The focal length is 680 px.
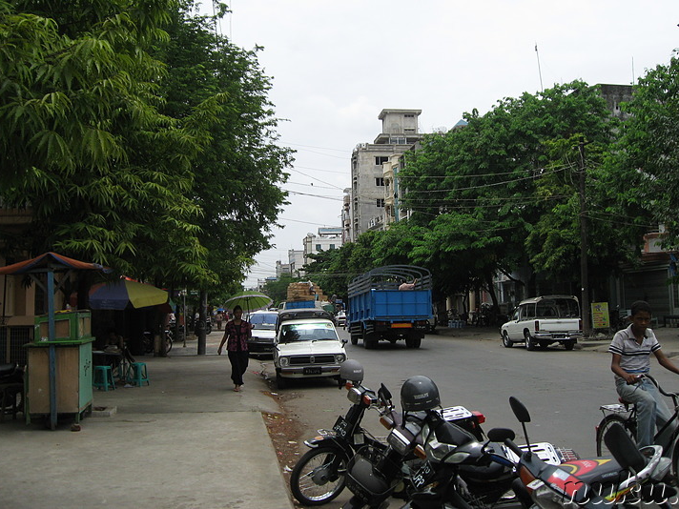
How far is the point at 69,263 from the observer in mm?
9726

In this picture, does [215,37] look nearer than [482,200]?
Yes

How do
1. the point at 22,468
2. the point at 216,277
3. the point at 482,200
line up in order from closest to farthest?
the point at 22,468, the point at 216,277, the point at 482,200

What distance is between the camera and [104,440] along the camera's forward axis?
877 centimetres

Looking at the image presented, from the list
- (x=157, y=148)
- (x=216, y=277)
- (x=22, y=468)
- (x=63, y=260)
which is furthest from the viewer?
(x=216, y=277)

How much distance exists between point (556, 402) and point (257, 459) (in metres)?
6.07

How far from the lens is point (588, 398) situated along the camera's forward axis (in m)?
11.9

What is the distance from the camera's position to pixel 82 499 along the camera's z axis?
610 cm

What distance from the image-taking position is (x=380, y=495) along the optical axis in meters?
5.09

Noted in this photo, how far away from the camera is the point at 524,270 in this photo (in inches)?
1672

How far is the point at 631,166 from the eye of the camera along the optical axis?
24.4 m

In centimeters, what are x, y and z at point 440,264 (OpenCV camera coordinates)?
(540, 54, 3643)

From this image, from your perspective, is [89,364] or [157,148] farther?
[157,148]

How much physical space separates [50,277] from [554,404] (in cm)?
819

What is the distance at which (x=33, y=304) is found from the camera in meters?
18.2

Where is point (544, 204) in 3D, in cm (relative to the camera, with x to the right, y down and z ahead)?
(1001, -245, 3312)

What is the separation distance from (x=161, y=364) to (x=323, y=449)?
16561mm

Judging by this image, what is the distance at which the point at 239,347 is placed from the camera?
14.2 meters

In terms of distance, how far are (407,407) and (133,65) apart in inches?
158

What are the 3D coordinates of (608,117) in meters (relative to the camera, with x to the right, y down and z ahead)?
(14.32, -7.27, 35.91)

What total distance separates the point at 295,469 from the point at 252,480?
2.18 ft

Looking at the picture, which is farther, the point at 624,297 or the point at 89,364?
the point at 624,297

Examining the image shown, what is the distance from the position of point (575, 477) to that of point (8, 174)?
14.9 feet
